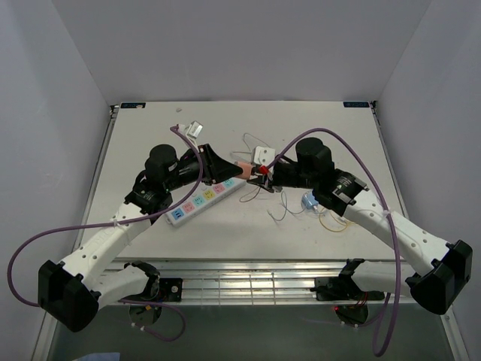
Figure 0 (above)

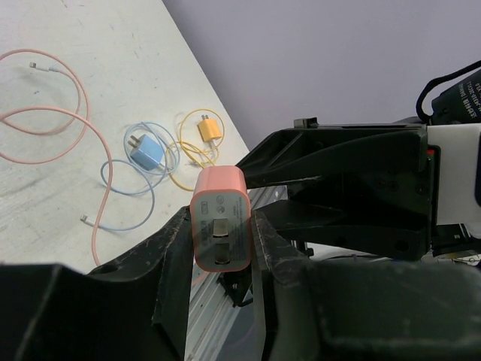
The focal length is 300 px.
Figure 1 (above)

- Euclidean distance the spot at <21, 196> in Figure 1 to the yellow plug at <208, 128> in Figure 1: 36.9 centimeters.
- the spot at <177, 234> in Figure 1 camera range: 10.7 centimeters.
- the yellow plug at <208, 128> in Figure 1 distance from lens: 62.6 centimeters.
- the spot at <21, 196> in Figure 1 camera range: 33.7 centimeters.
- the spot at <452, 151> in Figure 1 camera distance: 15.7 centimeters.
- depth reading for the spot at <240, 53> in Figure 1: 71.2 centimeters.
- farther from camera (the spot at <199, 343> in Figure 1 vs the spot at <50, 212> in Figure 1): The spot at <50, 212> in Figure 1.
